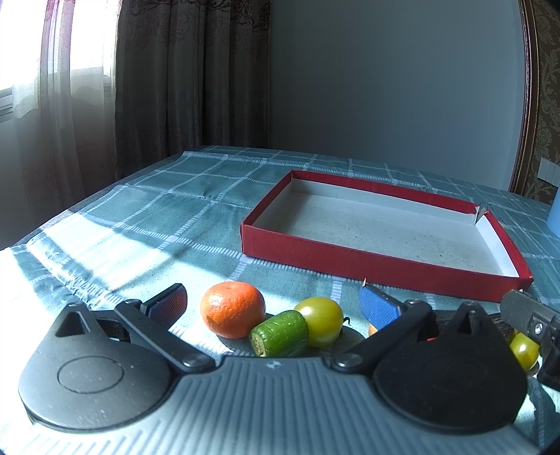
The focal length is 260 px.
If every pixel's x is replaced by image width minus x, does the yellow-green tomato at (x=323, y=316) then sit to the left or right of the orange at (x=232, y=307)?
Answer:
left
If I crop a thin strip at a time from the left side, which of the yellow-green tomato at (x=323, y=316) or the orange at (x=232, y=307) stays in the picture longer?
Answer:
the yellow-green tomato
